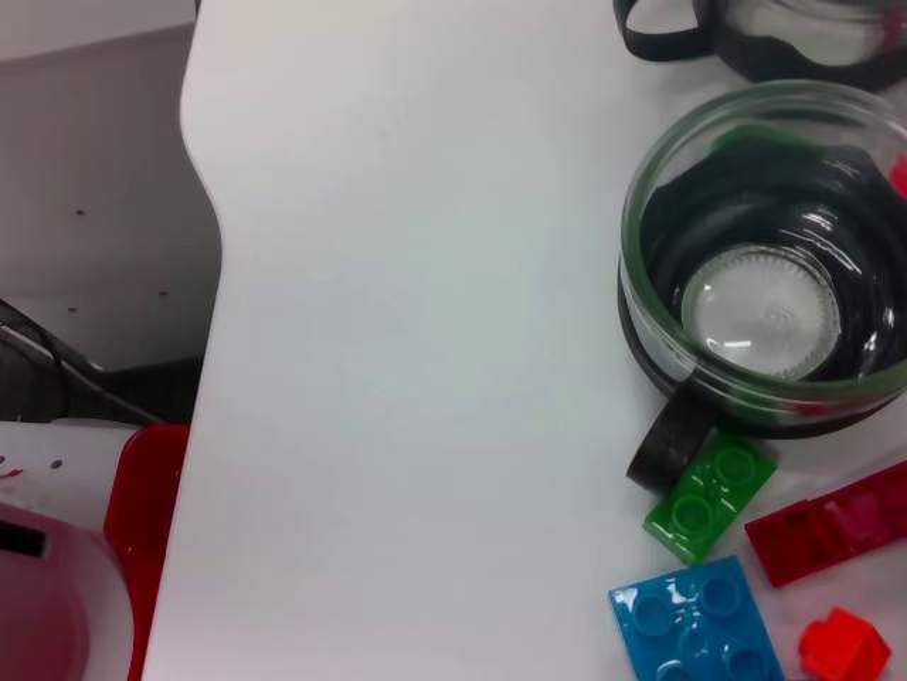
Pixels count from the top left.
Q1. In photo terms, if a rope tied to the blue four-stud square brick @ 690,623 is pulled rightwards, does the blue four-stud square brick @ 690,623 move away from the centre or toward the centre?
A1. away from the centre

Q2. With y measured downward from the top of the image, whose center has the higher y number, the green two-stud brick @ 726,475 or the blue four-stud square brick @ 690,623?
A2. the blue four-stud square brick

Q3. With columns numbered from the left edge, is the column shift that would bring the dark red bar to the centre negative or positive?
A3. negative

